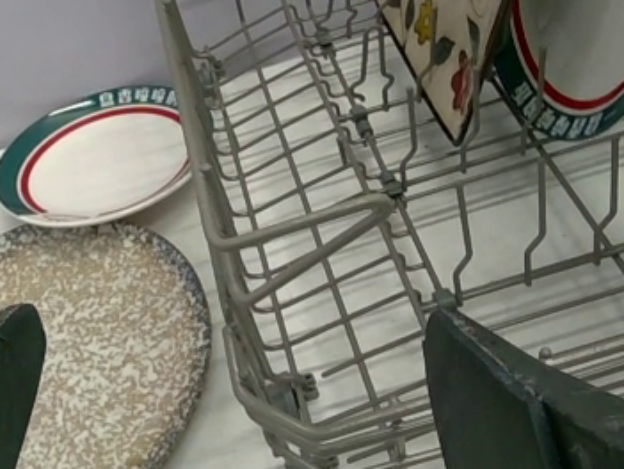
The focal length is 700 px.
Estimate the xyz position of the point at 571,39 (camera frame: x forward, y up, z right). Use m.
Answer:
(0.426, 0.115, 0.152)

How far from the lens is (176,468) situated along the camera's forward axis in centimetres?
43.4

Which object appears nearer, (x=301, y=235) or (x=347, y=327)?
(x=347, y=327)

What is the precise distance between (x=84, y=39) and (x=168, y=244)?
225mm

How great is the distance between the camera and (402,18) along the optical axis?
57.7 centimetres

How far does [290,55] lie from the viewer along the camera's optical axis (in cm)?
66.9

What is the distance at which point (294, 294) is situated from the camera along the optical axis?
0.506 m

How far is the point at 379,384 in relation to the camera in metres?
0.450

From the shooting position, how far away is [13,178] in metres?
0.599

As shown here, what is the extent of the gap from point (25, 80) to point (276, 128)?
0.244m

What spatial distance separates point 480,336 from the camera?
12.3 cm

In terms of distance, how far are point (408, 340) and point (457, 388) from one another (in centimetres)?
34.0

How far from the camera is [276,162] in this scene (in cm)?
58.8

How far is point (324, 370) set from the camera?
0.463m

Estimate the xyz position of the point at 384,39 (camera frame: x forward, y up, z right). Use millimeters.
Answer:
(632, 174, 64)

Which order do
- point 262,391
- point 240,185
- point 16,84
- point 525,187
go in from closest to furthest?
1. point 262,391
2. point 525,187
3. point 240,185
4. point 16,84

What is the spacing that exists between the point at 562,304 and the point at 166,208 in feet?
1.025

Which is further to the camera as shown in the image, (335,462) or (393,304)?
(393,304)

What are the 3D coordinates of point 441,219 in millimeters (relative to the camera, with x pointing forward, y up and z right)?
(522, 11, 94)

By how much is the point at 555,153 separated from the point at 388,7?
0.618 feet

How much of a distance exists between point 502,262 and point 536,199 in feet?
0.199

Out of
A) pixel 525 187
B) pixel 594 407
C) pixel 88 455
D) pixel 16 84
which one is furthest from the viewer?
pixel 16 84

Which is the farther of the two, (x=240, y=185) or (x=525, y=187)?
(x=240, y=185)
